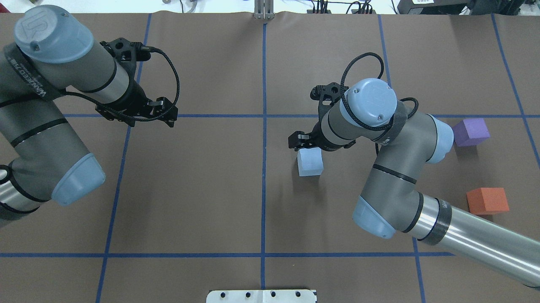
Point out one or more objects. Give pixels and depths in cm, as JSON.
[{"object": "grey aluminium post", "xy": [263, 9], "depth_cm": 99.1}]
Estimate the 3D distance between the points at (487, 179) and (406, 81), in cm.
36.9
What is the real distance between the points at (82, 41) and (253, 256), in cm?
59.1
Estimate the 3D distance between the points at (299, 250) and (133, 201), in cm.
46.5
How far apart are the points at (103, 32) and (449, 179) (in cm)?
118.7
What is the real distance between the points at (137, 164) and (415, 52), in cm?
95.1
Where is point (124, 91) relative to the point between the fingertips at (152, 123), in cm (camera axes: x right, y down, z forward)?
2.5, -3.6, -17.8
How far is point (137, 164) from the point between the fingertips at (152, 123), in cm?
21.9
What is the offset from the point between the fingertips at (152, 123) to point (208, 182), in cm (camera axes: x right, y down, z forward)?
9.5, 15.0, 14.9
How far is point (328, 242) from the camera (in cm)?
76.9
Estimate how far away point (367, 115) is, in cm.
44.4
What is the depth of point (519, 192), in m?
0.824
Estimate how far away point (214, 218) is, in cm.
79.0
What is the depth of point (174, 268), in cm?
74.2
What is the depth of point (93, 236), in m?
0.765
